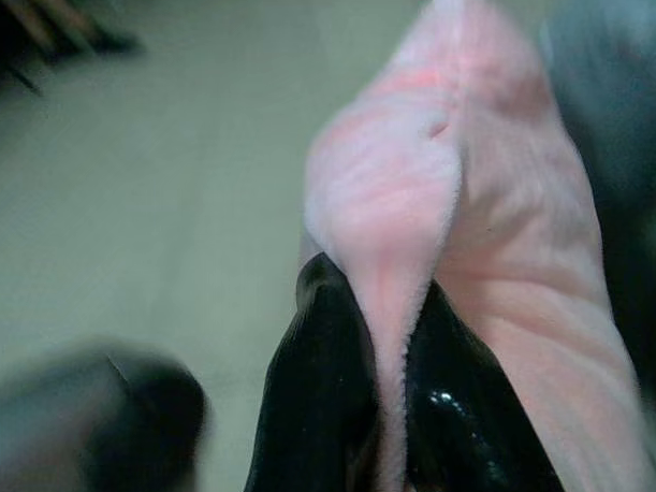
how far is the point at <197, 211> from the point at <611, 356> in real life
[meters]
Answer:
0.742 m
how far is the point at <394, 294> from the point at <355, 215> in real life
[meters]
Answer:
0.018 m
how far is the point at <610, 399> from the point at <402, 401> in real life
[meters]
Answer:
0.081 m
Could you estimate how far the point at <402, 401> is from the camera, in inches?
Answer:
2.4 in
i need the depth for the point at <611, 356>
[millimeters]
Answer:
119 mm
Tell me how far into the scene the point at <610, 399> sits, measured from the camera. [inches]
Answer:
4.3 in
